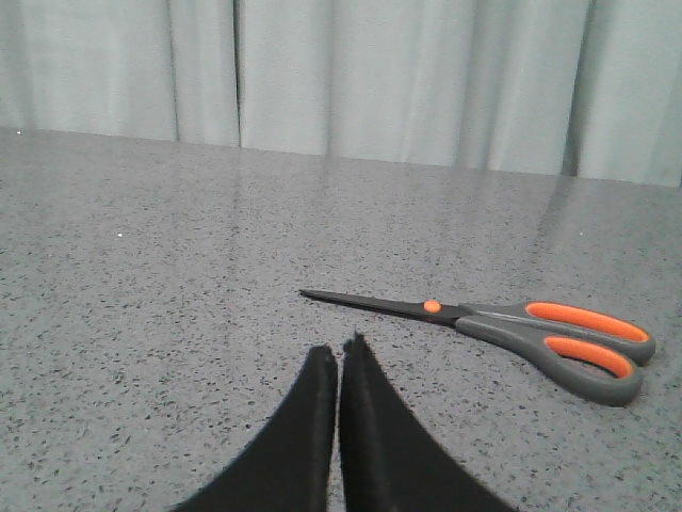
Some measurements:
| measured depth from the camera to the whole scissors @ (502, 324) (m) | 0.300 |
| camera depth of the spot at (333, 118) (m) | 0.633 |
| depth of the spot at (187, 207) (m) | 0.443 |
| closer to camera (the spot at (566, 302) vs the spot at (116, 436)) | spot at (116, 436) |
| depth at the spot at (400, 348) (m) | 0.286 |
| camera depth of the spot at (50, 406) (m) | 0.222 |
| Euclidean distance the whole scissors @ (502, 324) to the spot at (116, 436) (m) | 0.203 |
